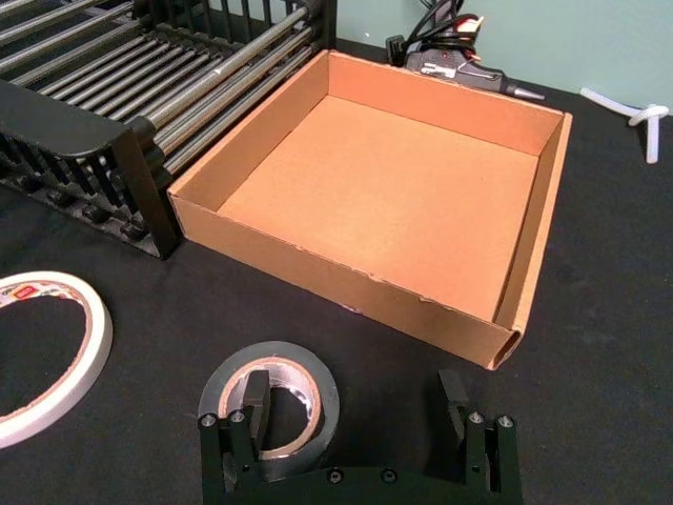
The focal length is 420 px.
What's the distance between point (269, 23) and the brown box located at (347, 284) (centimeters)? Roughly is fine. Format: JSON {"answer_cm": 27}
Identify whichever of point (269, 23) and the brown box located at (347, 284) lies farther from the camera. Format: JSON {"answer": "point (269, 23)"}
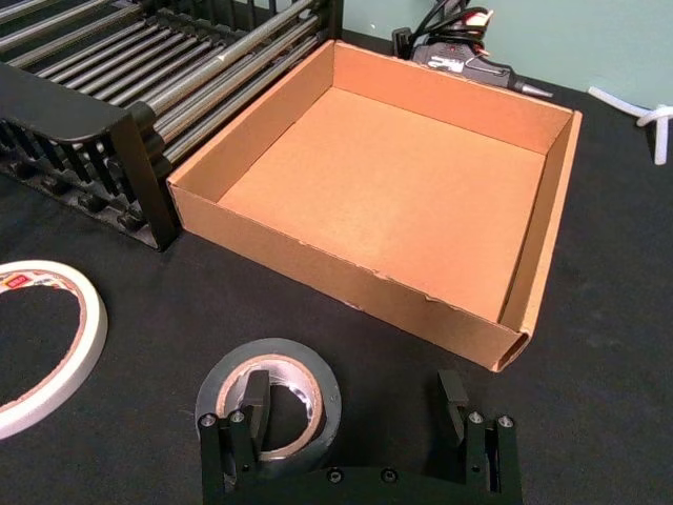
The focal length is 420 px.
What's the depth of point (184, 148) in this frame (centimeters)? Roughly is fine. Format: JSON {"answer_cm": 23}
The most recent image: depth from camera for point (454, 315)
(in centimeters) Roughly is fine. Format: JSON {"answer_cm": 19}
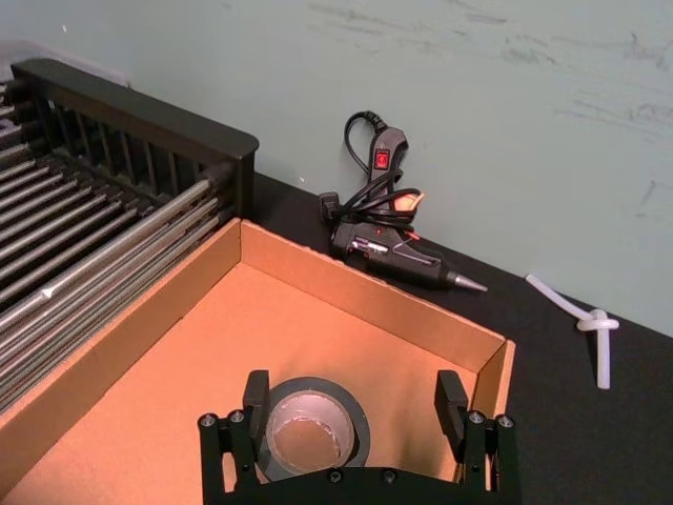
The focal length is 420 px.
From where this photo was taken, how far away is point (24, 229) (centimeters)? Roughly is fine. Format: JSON {"answer_cm": 30}
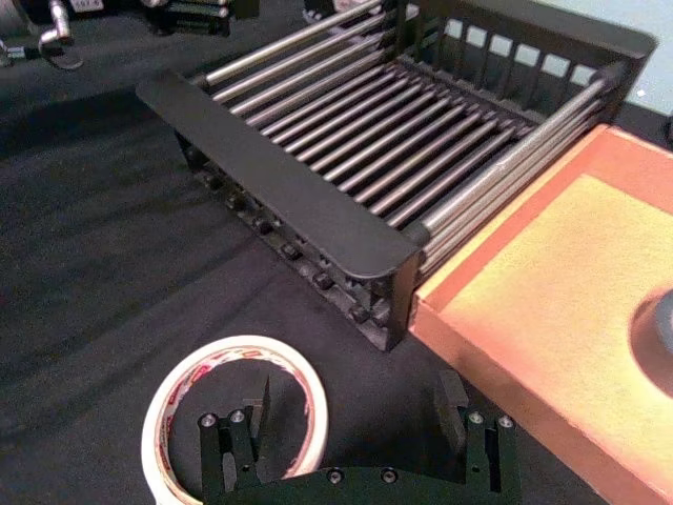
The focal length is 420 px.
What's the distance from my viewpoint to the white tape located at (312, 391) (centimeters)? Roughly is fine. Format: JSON {"answer_cm": 21}
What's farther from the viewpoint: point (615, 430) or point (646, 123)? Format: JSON {"answer": "point (646, 123)"}
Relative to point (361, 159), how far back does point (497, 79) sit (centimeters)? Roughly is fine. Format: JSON {"answer_cm": 7}
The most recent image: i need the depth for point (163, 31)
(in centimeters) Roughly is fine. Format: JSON {"answer_cm": 29}
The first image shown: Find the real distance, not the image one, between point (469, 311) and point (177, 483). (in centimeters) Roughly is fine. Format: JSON {"answer_cm": 17}
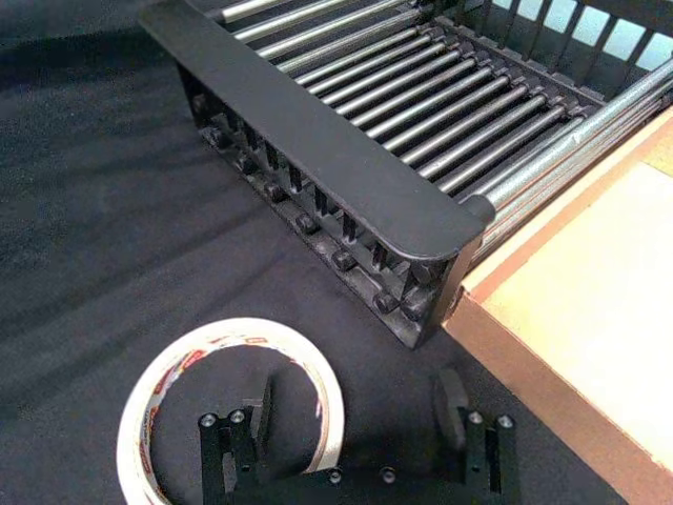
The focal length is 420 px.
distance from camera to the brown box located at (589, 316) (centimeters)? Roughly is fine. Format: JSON {"answer_cm": 21}
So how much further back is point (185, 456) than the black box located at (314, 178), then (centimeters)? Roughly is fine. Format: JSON {"answer_cm": 3}
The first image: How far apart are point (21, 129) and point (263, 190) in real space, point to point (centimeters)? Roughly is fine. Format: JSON {"answer_cm": 14}
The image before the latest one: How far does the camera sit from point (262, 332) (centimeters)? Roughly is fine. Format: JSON {"answer_cm": 25}
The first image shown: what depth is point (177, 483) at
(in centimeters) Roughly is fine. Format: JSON {"answer_cm": 18}
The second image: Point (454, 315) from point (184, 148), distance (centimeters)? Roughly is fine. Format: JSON {"answer_cm": 17}
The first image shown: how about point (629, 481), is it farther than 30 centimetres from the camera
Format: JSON {"answer": false}
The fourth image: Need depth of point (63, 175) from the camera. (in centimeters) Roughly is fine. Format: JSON {"answer_cm": 35}
